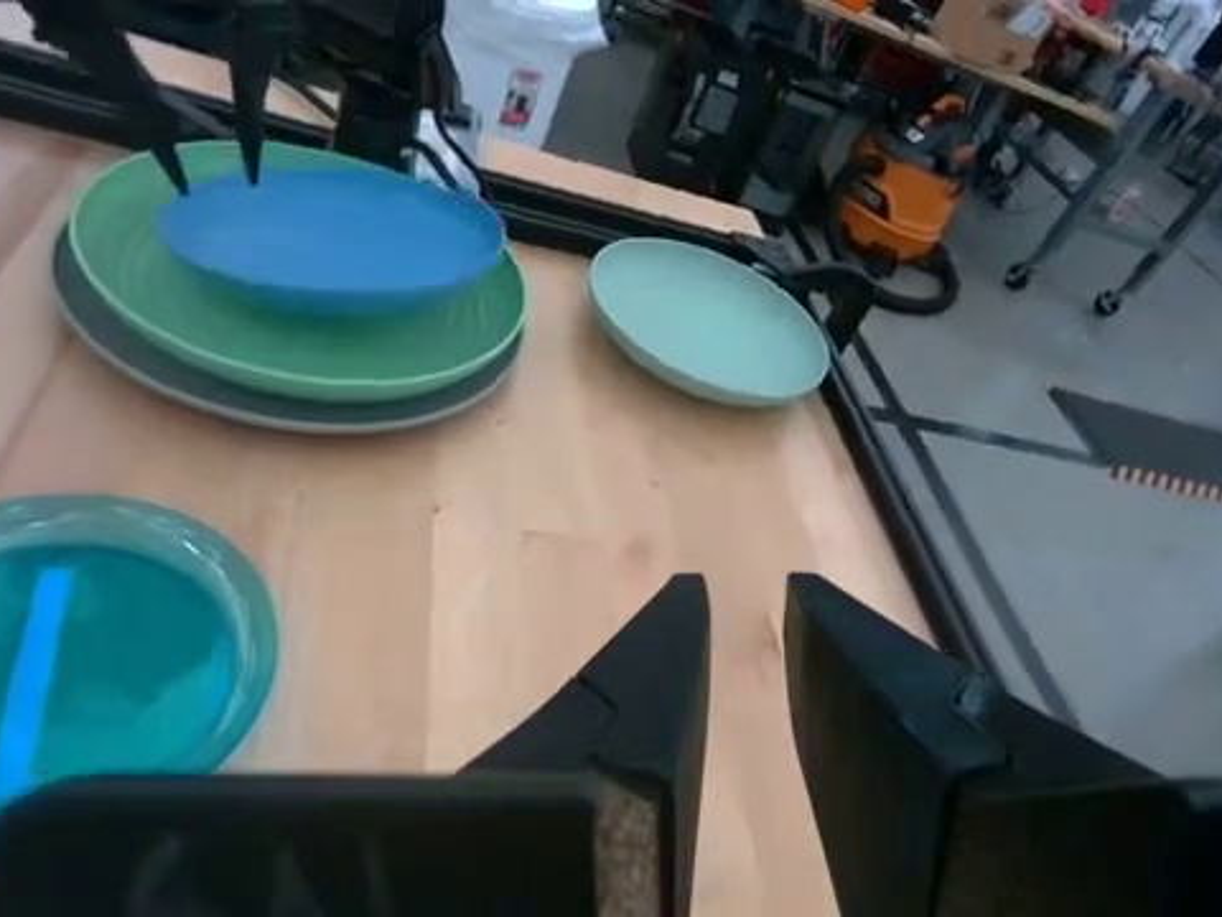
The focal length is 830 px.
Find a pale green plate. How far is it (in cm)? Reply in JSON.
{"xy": [390, 355], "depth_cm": 47.5}
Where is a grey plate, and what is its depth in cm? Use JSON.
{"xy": [169, 378], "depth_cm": 39.8}
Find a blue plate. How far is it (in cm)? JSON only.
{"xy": [334, 240], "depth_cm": 50.1}
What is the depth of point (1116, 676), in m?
1.96
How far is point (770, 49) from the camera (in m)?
2.87
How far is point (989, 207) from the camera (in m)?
4.35
